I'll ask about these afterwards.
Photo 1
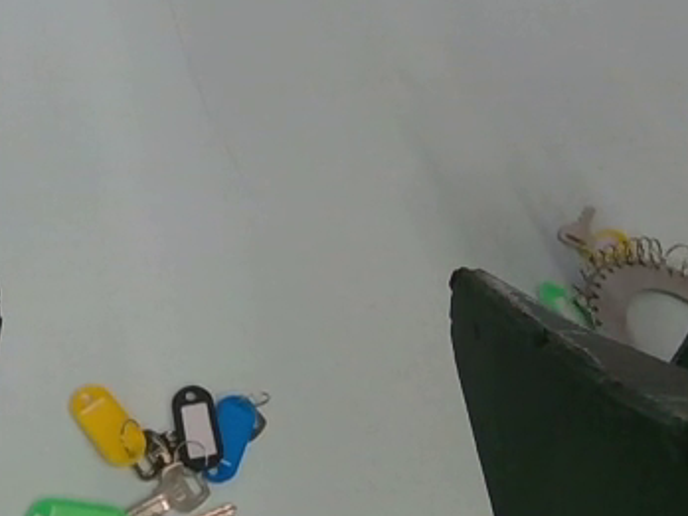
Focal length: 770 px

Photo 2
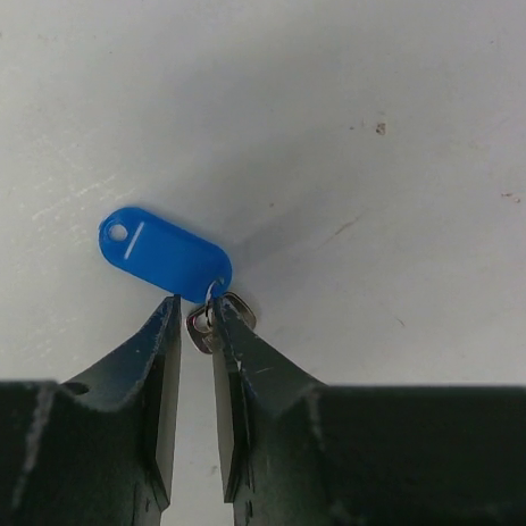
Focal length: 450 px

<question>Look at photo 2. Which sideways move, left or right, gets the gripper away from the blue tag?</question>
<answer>right</answer>
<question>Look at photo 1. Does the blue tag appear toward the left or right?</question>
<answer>left</answer>
